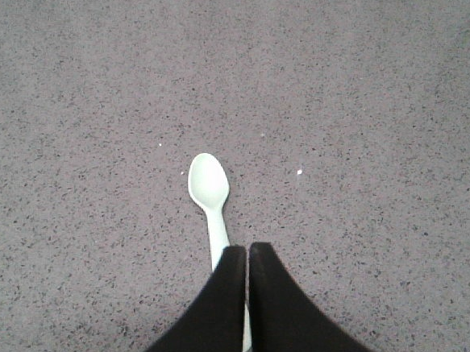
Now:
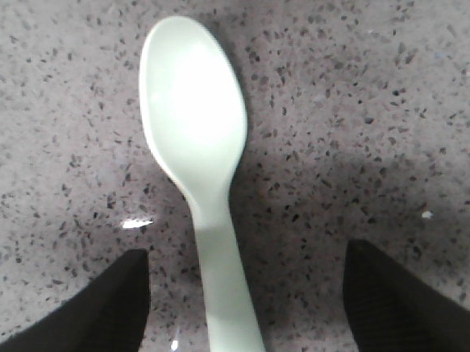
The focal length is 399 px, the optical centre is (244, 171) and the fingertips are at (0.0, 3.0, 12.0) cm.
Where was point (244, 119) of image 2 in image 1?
[228, 187]
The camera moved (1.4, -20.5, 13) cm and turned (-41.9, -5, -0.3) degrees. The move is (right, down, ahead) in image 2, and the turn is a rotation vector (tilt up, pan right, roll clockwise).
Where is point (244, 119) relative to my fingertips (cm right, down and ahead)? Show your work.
In image 1: (228, 187)
Lens distortion: small
Without the rotation = (228, 187) rotated by (41.9, 5, 0.3) degrees = (266, -159)
Shift in y = -159 - 119 = -278 px
Pixels from centre = -159 - 171 = -330 px
Depth = (focal length * move down - pixels from centre * move ahead) / shift = (399 * (-20.5) - (-330) * 13) / (-278) = (-8179.5 - (-4290)) / (-278) = -3889.5 / (-278) = 14.0 cm
Right of the camera = (x - centre x) * depth / focal length = (244 - 244) * 14.0 / 399 = 0.0 cm
Down from the camera = (y - centre y) * depth / focal length = (119 - 171) * 14.0 / 399 = -1.8 cm
From the fingertips = (right, down, depth) - fingertips = (0.0, -1.8, 14.0) - (0.0, 3.0, 12.0) = (0.0, -4.8, 2.0) cm
Between the fingers? no
